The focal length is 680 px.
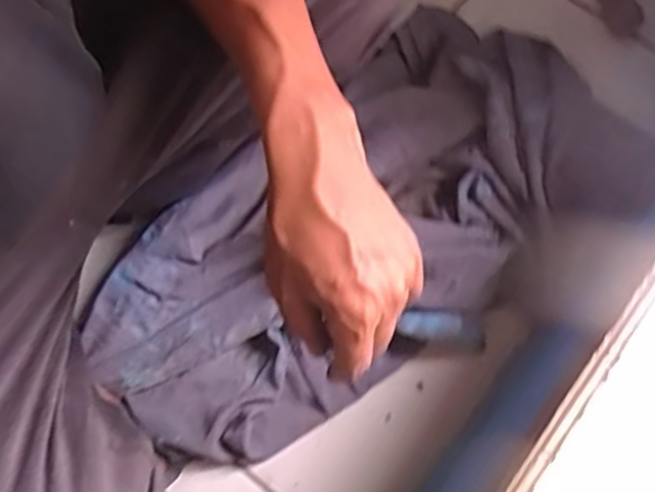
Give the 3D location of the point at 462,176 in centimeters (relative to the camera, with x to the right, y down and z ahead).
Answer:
(12.8, -6.6, 63.6)

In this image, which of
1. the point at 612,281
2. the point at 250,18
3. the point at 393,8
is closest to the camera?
the point at 250,18

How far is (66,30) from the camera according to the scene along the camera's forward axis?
1.118 ft

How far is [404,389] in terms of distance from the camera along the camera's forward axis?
0.639 meters

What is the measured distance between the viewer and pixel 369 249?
0.352 m

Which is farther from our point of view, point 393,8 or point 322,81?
point 393,8

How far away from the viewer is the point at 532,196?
0.635 metres

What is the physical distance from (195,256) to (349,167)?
1.105ft

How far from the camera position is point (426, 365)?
0.636m

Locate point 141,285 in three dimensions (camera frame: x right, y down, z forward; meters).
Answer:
(-0.175, 0.037, 0.651)

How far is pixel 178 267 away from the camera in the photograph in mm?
661

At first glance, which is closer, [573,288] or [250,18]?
[250,18]

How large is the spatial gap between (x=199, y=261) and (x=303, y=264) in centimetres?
32.9

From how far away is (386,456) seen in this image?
0.643 meters

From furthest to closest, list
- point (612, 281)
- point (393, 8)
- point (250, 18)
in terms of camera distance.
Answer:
point (612, 281)
point (393, 8)
point (250, 18)

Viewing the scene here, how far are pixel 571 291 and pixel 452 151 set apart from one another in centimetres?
17.3

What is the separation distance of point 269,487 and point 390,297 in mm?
337

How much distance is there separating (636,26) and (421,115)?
0.892ft

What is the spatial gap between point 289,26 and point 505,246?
0.341 meters

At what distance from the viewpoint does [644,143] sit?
654 mm

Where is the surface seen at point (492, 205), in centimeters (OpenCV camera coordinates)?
(15.6, -3.8, 63.1)

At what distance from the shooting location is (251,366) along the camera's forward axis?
0.644 metres

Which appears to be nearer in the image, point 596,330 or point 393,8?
point 393,8
